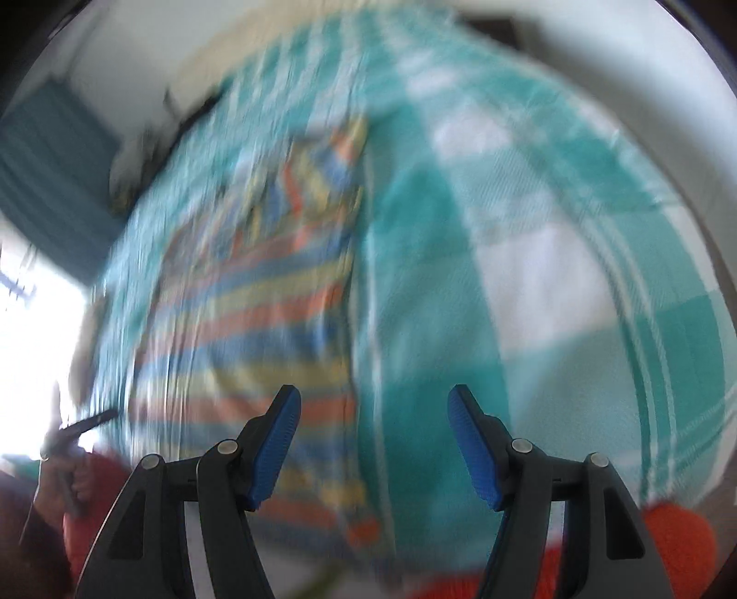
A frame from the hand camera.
- the spot at (356, 435) depth: 164 millimetres
- farther from viewpoint the spot at (458, 194) vs the spot at (442, 108): The spot at (442, 108)
- d(the spot at (266, 464), the spot at (442, 108)): 364 millimetres
- greater camera distance (the spot at (266, 464), the spot at (436, 549)): The spot at (436, 549)
